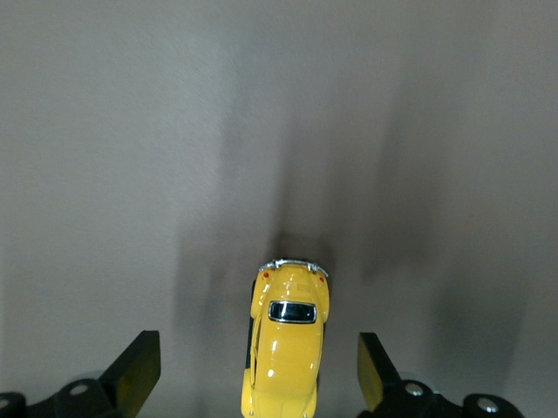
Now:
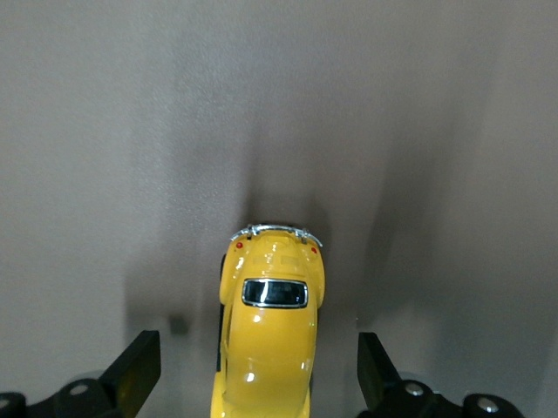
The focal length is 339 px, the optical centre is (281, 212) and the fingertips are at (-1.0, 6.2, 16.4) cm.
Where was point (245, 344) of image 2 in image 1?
[269, 349]
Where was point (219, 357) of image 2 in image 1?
[249, 357]
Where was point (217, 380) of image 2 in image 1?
[246, 374]
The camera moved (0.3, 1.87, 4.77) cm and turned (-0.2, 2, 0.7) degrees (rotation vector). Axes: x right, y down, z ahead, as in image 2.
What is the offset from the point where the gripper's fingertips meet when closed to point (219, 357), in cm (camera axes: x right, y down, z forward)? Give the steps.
In image 1: (249, 357)
Lens distortion: small
Corrected for the turn = (249, 357) rotated by (0.2, -2, -0.7) degrees = (239, 357)
Disparity in x = 239 − 219 = 20 px
Pixels from centre = 239 − 281 = -42 px
Depth = (focal length × move right − pixels from centre × move ahead) / disparity = (339 × 0.3 − (-42) × 4.77) / 20 = (101.7 − (-200.34)) / 20 = 302.04 / 20 = 15.1 cm
Right of the camera = (x − centre x) × depth / focal length = (219 − 281) × 15.1 / 339 = -2.8 cm
Down from the camera = (y − centre y) × depth / focal length = (357 − 212) × 15.1 / 339 = 6.5 cm
Offset = (right, down, depth) − fingertips = (-2.8, 6.5, 15.1) − (-1.0, 6.2, 16.4) = (-1.8, 0.3, -1.3) cm
Is that point where the fingertips would close? yes
